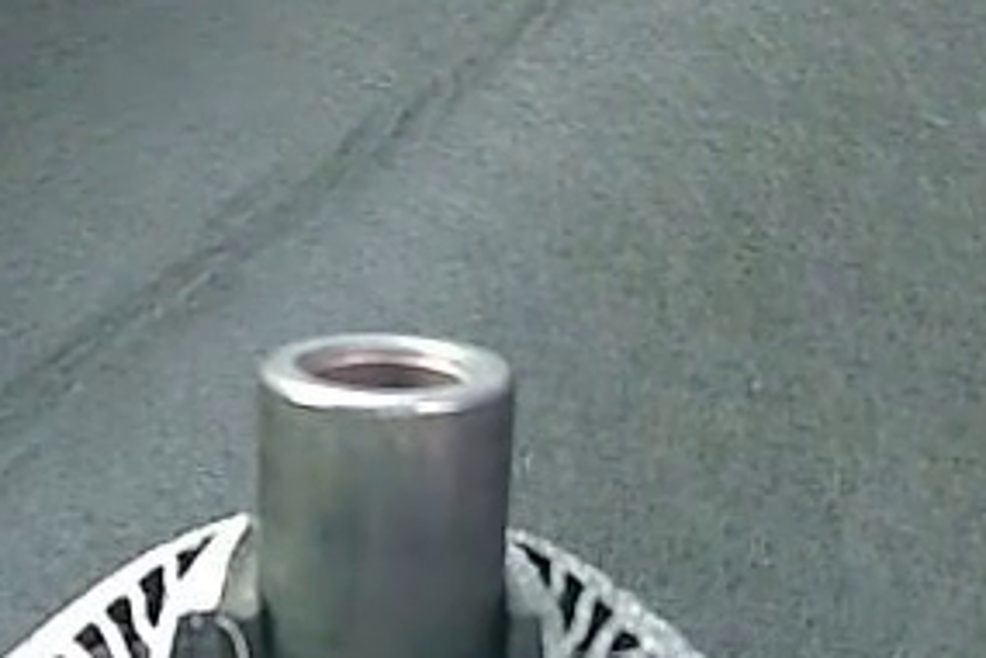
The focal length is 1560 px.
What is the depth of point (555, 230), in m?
0.315
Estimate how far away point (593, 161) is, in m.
0.330
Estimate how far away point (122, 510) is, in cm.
26.8
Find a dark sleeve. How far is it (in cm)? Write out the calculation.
Pixel: (389, 559)
Endpoints: (253, 587), (508, 607)
Span in pixels = √((508 - 253)² + (607 - 587)²) = 256 px
Physical span ≈ 2.0 cm
Distance = focal length · physical span / span in pixels = 1560 · 2.0 / 256 = 12.2 cm
